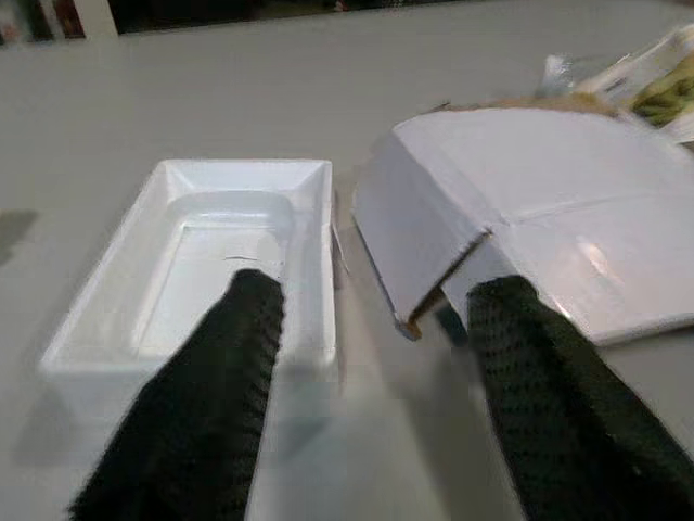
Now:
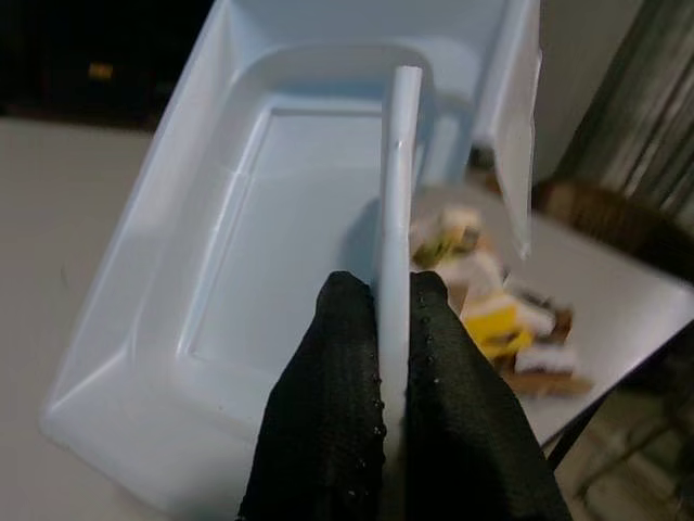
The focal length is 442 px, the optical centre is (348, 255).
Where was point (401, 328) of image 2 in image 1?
moved
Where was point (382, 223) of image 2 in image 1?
moved
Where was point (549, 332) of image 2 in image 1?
out of view
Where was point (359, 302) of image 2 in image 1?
on the gripper
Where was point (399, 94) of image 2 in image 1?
moved
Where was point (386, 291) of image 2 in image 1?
moved
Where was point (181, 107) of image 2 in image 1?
moved
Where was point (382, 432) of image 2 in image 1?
on the gripper
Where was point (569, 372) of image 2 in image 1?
out of view
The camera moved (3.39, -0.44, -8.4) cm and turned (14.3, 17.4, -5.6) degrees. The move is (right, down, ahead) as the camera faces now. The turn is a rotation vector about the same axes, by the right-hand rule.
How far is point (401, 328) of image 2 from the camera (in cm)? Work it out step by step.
Match in image 1: it moved, so can't triangulate
Depth: about 6.9 cm
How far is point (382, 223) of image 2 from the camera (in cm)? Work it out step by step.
Match in image 1: it moved, so can't triangulate
Depth: about 8.0 cm
